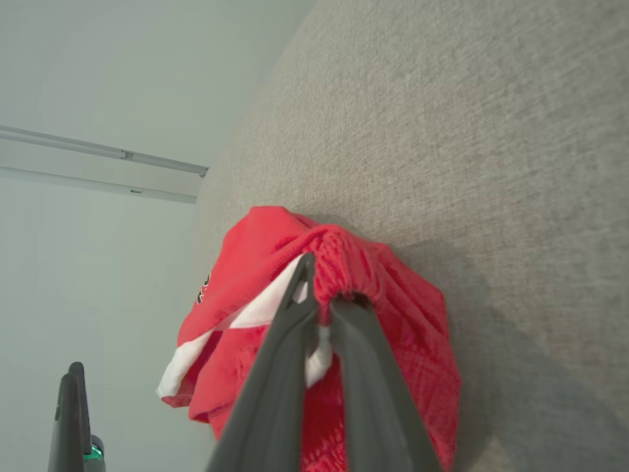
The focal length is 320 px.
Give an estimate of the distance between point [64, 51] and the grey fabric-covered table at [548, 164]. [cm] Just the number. 89.0
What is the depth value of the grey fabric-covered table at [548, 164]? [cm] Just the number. 9.6
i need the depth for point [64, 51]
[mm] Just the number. 648
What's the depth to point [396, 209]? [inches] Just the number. 5.7
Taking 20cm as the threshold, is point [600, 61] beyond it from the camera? no
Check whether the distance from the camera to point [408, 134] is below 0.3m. yes
